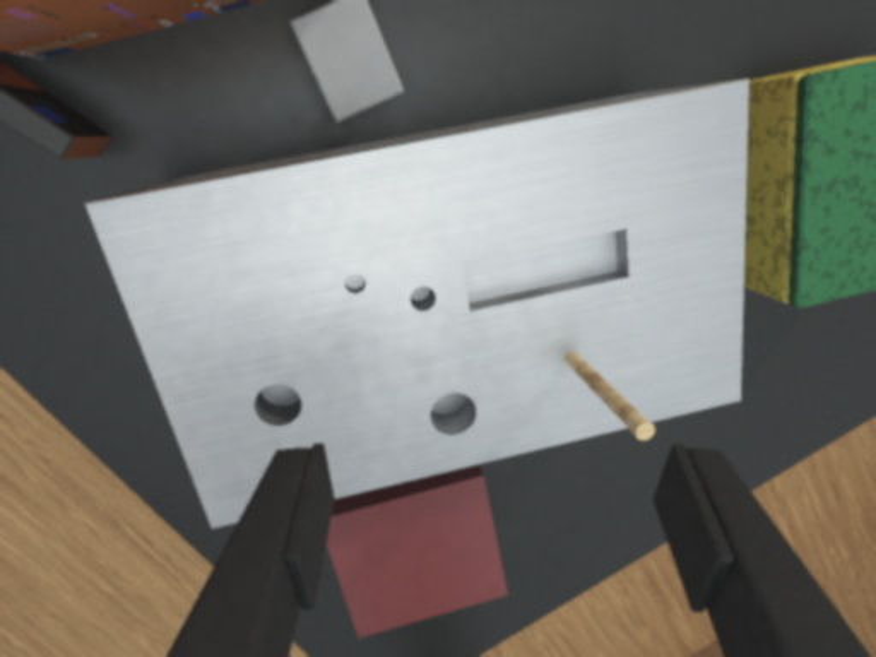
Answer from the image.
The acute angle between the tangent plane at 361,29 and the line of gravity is 90°.
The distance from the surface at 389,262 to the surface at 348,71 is 8 cm.
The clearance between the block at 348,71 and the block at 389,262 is 1 cm.
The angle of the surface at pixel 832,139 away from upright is 90°.
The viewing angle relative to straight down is 21°.
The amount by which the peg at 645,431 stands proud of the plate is 5 cm.
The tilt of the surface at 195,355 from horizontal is 0°.
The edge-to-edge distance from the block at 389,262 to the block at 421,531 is 2 cm.
